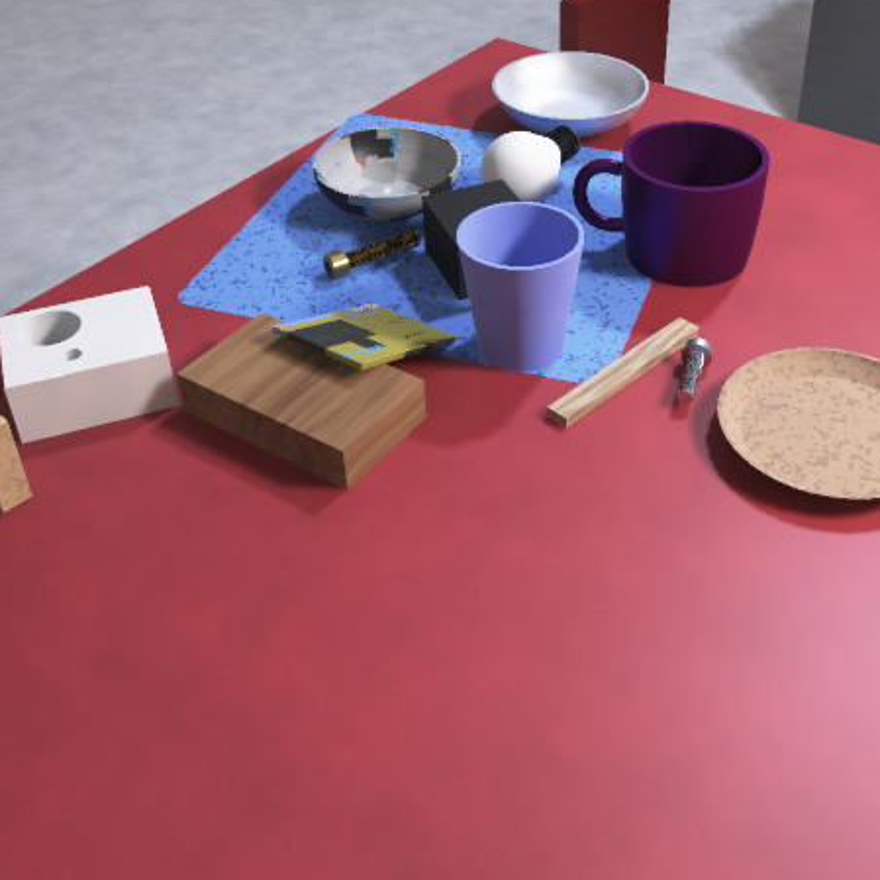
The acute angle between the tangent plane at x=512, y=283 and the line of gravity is 8 deg.
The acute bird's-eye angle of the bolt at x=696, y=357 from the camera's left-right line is 71 deg.
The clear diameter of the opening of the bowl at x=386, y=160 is 103 millimetres.
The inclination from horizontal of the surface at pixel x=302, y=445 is 89 deg.
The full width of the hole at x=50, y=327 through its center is 36 millimetres.
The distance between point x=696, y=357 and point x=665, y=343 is 29 millimetres.
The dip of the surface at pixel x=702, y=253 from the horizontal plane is 84 deg.
